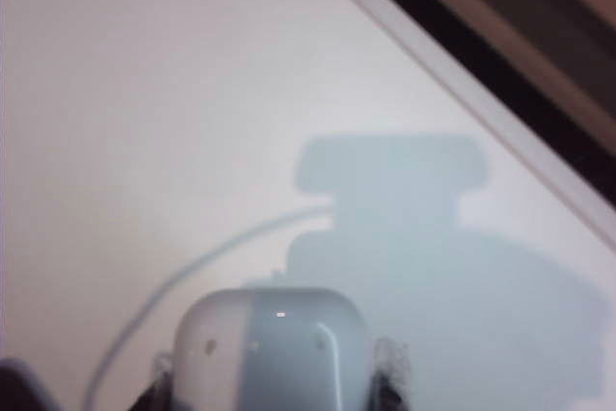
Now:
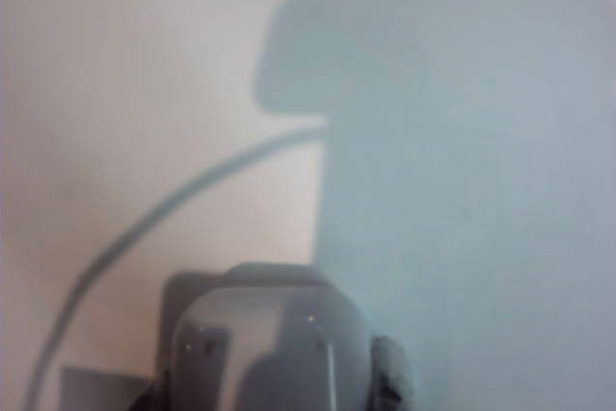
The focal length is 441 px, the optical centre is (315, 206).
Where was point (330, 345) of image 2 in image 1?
moved
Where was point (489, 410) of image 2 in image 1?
out of view
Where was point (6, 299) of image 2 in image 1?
out of view
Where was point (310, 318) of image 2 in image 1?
moved
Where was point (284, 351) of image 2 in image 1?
moved
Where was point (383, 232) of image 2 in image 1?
out of view
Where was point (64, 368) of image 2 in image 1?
out of view
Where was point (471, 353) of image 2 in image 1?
out of view
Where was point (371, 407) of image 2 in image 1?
on the gripper
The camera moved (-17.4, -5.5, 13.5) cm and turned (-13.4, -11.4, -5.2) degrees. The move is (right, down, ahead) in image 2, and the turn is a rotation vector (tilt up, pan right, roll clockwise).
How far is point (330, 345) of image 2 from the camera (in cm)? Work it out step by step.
Match in image 1: it moved, so can't triangulate
Depth by eye ≈ 9.1 cm
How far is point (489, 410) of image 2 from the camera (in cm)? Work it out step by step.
Match in image 1: out of view, so can't triangulate
Depth by eye ≈ 10.2 cm
